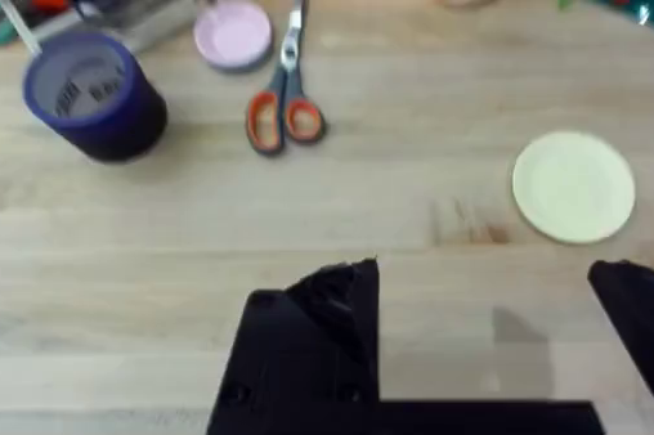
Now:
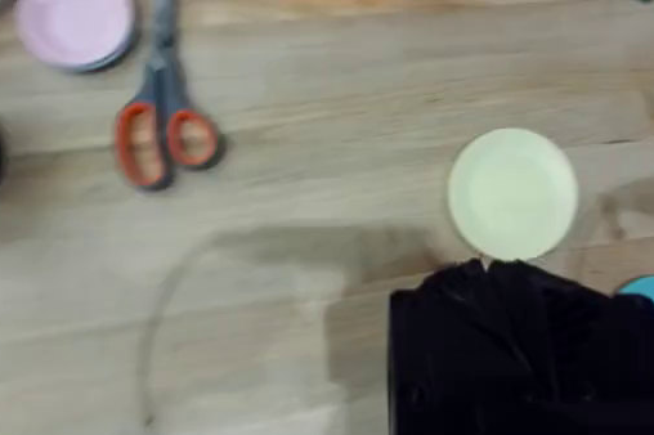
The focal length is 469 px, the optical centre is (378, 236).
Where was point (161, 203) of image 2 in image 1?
[273, 166]
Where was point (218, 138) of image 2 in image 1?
[323, 123]
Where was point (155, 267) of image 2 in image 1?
[260, 213]
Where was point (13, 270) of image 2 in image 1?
[155, 203]
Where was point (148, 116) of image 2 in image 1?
[272, 103]
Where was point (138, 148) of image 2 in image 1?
[262, 124]
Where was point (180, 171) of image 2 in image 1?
[290, 144]
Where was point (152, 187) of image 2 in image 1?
[268, 153]
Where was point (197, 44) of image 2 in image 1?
[315, 57]
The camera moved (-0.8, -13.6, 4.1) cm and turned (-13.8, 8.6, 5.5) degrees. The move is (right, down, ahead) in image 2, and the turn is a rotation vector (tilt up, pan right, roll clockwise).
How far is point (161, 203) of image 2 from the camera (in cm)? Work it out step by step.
Match in image 1: (273, 166)
Lens distortion: small
Without the rotation = (273, 166) rotated by (13.8, -8.6, -5.5) degrees = (173, 53)
Shift in y = 53 - 203 = -150 px
Pixels from centre = 53 - 236 = -183 px
Depth = (focal length × move down - pixels from centre × move ahead) / shift = (469 × (-13.6) - (-183) × 4.1) / (-150) = (-6378.4 - (-750.3)) / (-150) = -5628.1 / (-150) = 37.5 cm
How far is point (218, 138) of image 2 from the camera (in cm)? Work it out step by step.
Match in image 1: (323, 123)
Lens distortion: small
Without the rotation = (323, 123) rotated by (13.8, -8.6, -5.5) degrees = (223, -2)
Shift in y = -2 - 138 = -140 px
Pixels from centre = -2 - 236 = -238 px
Depth = (focal length × move down - pixels from centre × move ahead) / shift = (469 × (-13.6) - (-238) × 4.1) / (-140) = (-6378.4 - (-975.8)) / (-140) = -5402.6 / (-140) = 38.6 cm
